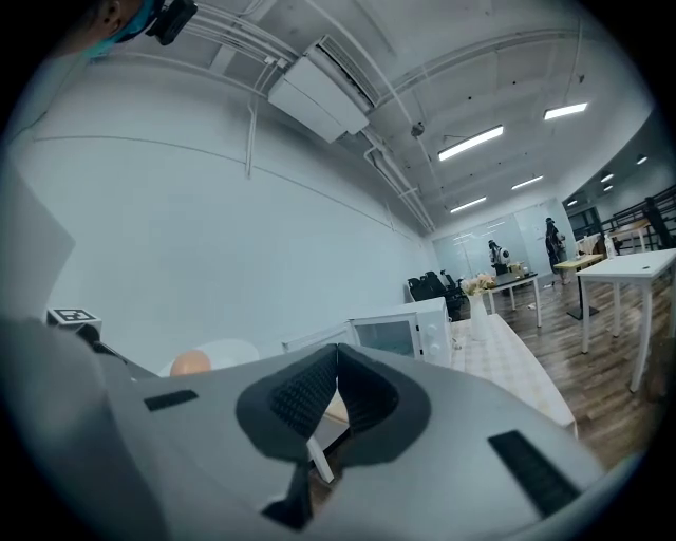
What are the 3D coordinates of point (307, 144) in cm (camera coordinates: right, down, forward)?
(-35.0, -143.8, 157.8)

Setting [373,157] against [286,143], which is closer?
[286,143]

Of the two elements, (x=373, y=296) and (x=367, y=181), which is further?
(x=367, y=181)

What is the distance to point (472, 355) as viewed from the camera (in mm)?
497

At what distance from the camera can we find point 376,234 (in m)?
2.204

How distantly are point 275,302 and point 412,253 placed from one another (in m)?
3.384

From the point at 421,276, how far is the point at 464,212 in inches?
116.40

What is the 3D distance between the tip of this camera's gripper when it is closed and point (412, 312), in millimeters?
578

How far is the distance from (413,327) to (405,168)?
3.831 m

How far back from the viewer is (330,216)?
148.8cm

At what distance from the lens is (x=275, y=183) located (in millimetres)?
1076

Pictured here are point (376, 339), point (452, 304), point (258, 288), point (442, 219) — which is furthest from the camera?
point (442, 219)

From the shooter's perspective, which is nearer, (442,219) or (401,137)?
(401,137)

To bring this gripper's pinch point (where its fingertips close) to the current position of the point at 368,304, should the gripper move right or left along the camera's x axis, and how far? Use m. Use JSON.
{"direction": "right", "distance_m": 0.310}

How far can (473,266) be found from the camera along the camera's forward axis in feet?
13.627

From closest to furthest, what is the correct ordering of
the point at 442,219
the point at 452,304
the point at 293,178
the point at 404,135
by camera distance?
1. the point at 293,178
2. the point at 404,135
3. the point at 452,304
4. the point at 442,219

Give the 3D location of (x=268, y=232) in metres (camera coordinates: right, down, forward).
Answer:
(-0.434, -0.215, 0.945)

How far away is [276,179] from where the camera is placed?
1091 millimetres

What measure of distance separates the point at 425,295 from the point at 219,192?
9.958 feet

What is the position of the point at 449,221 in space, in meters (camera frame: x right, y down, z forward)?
(3.747, -1.540, 4.614)

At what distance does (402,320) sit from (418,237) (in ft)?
15.291

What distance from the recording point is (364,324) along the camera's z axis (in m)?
0.719

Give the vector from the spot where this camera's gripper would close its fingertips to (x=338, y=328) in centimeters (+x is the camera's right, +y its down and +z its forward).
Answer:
(1.0, 22.6, 59.5)

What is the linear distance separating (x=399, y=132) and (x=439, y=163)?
150.7 centimetres

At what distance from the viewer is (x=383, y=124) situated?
207.1 centimetres

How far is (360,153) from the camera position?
2254mm

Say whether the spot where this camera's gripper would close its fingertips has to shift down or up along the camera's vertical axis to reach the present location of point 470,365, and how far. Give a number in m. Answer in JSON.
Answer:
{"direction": "down", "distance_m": 0.318}
